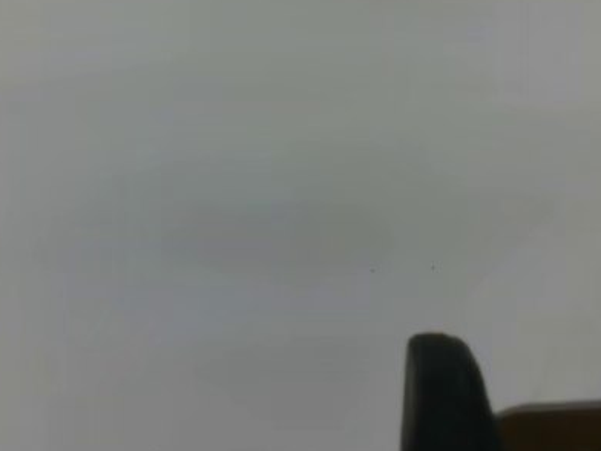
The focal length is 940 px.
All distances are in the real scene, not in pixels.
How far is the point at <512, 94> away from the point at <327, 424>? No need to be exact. About 0.22 m apart.
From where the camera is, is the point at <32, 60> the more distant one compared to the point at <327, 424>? Yes
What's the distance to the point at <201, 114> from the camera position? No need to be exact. That's 0.54 m.
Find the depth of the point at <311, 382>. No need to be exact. Close to 0.48 m.
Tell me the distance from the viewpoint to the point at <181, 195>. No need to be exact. Roughly 0.52 m.
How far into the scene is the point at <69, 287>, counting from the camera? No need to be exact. Depth: 0.50 m.
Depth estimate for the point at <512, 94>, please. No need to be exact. 0.54 m from the camera.
